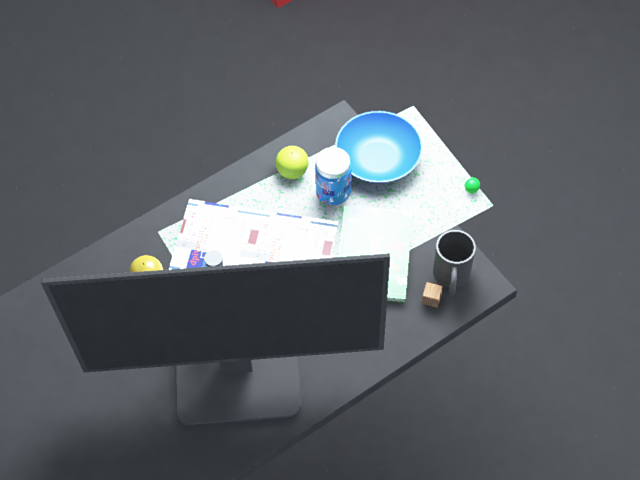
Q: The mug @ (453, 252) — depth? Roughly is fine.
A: around 2.1 m
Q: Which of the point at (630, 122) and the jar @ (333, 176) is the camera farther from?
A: the point at (630, 122)
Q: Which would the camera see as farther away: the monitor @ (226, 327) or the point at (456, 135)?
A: the point at (456, 135)
